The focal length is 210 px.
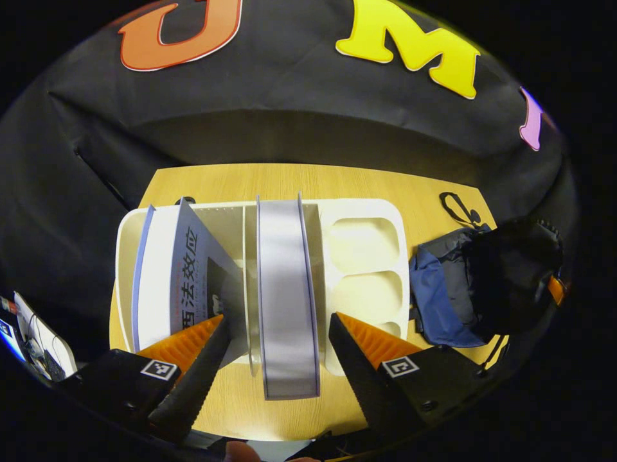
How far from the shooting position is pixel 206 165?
1.506 feet

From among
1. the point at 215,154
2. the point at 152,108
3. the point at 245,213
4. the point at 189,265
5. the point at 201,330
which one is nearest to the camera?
the point at 201,330

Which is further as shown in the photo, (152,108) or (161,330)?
(152,108)

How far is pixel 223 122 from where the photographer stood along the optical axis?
1.134ft

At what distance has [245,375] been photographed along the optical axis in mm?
243

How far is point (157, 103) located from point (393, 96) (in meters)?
0.482

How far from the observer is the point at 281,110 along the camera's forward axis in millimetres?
340

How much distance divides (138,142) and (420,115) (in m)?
0.671

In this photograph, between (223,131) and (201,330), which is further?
(223,131)

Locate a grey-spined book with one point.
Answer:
(286, 289)

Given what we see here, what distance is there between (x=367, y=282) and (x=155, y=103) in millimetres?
511

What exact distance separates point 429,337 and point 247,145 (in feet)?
2.082

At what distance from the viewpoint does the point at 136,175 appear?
427 millimetres

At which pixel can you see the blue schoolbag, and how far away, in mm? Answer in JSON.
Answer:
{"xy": [438, 295], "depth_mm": 355}

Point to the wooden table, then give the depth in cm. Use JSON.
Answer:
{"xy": [290, 179], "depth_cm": 46.9}

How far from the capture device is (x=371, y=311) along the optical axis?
192 mm

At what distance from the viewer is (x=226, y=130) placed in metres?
0.370

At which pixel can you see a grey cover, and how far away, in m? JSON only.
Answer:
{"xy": [180, 276], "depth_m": 0.114}

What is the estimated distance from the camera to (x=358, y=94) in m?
0.309

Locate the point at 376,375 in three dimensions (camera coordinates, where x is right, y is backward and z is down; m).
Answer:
(0.035, -0.068, 0.075)

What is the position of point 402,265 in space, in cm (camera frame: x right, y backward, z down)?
(10.7, -21.1, 4.4)

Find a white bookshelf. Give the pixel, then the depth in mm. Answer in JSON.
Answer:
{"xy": [364, 256], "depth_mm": 206}
